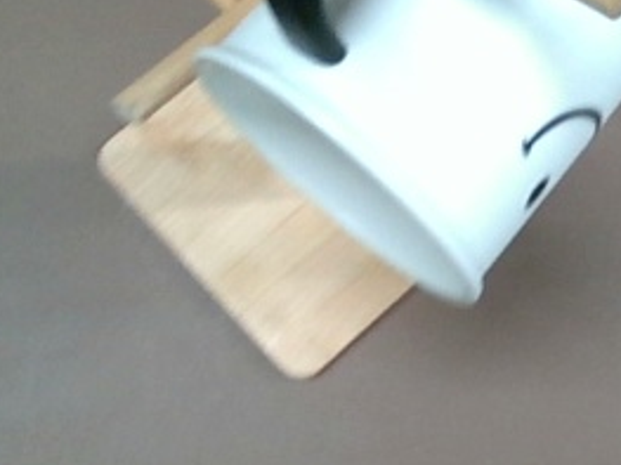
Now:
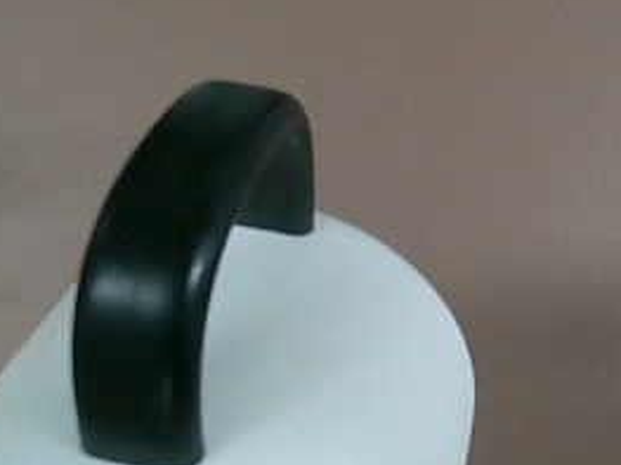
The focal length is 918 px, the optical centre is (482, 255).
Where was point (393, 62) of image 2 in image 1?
out of view
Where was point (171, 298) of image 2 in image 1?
moved
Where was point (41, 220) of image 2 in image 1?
out of view
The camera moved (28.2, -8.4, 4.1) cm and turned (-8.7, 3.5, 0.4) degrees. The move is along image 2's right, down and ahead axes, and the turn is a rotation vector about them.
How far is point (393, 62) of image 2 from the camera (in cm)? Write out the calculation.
Match in image 1: out of view, so can't triangulate
Estimated depth ~ 51.0 cm
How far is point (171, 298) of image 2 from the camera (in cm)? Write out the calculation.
Match in image 1: it moved, so can't triangulate
Estimated depth ~ 11.4 cm
